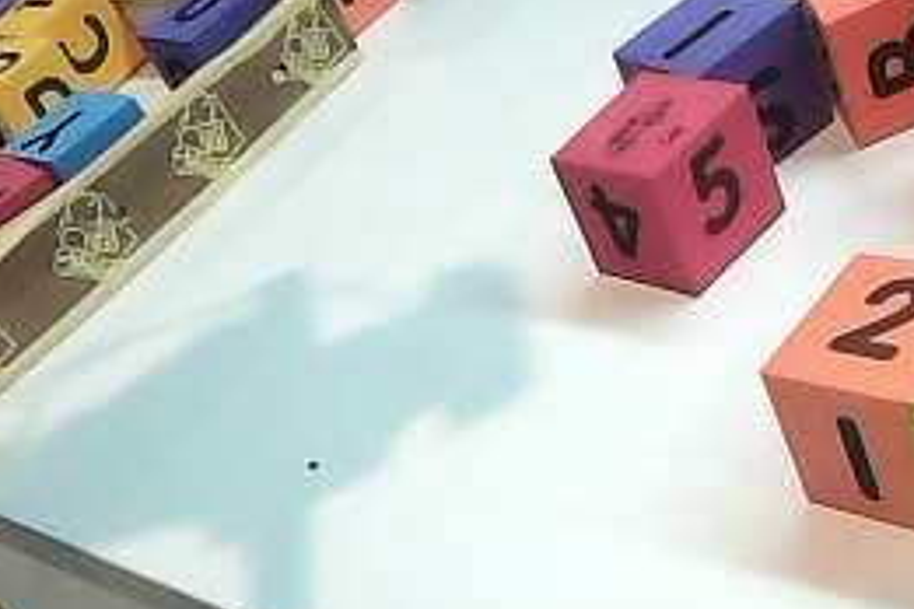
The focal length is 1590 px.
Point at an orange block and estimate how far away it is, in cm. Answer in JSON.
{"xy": [894, 323], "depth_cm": 41.0}
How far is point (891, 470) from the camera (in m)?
0.414
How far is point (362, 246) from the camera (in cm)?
64.8
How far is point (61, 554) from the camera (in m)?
0.590
